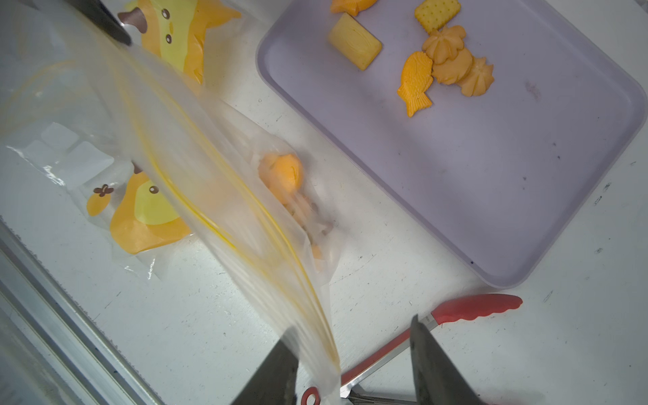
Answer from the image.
[request] How far apart, point to point, are the fish at (415, 84) and point (487, 262)? Use inches. Tell me briefly.
[reply] ~8.2 inches
[request] What is the distance between the camera and point (171, 274)? Use inches. Tell me briefly.
[reply] Looks like 10.4 inches.
[request] Distance of the fish at (415, 84) from the lens? Use inches. Tell me briefly.
[reply] 10.4 inches, roughly.
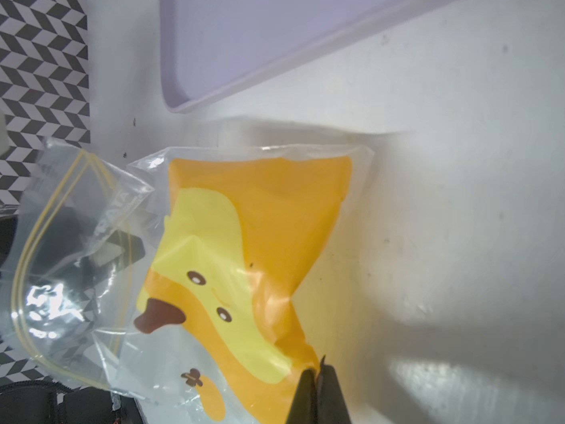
[request] How far apart, point to point, are point (226, 64) and point (358, 147)? Use inches. Tell me briefly.
[reply] ~3.9 inches
[request] What is the distance between the camera and point (358, 147)? Use inches. Tell me briefly.
[reply] Looks like 3.7 inches.
[request] Distance of point (144, 290) from the lens? Use inches. Tell me briefly.
[reply] 4.6 inches, roughly.
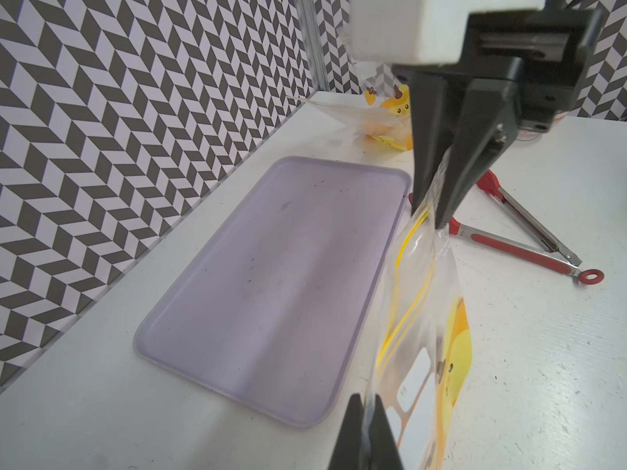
[request] How far apart, point to point, are the smooth lavender tray at (273, 284) and point (151, 327)? Use inches. Tell me briefly.
[reply] ~6.6 inches
[request] What is the distance between the camera and point (40, 279)? Use inches. Tell me briefly.
[reply] Looks like 16.3 inches.
[request] Distance of point (285, 351) from the lens? Use inches. Tell me briefly.
[reply] 11.9 inches, roughly.
